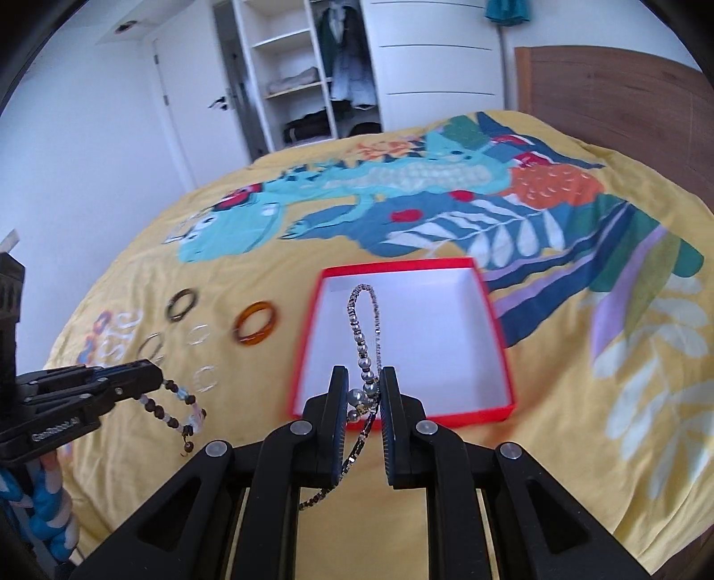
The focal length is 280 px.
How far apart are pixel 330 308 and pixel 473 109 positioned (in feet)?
5.012

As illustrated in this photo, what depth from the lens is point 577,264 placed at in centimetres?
31.3

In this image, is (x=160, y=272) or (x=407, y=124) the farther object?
(x=407, y=124)

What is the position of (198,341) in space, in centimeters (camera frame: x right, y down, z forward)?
(-25.2, 5.6, 36.5)

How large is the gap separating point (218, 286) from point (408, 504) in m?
0.444

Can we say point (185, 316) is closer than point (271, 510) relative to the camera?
No

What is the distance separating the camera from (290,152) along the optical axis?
3.417 ft

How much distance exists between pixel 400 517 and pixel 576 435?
0.581ft

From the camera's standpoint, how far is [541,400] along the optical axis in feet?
0.672

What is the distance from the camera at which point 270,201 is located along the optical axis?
681 millimetres

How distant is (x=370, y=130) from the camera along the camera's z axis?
5.450 ft

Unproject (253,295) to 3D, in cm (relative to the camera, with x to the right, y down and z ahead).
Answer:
(-17.5, -1.5, 41.5)

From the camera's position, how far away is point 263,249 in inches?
19.97

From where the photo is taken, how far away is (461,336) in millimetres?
298

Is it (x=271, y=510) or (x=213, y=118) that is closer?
(x=271, y=510)

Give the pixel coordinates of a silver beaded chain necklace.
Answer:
(364, 321)

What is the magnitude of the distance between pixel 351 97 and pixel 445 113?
528mm

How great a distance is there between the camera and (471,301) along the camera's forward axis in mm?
320
